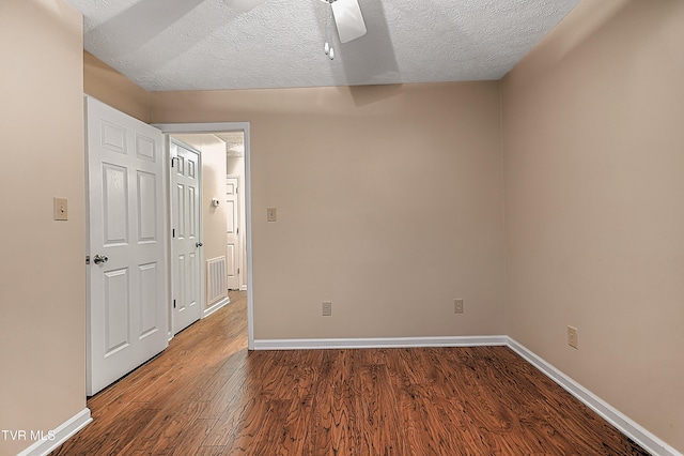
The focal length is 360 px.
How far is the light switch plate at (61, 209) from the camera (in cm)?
190.7
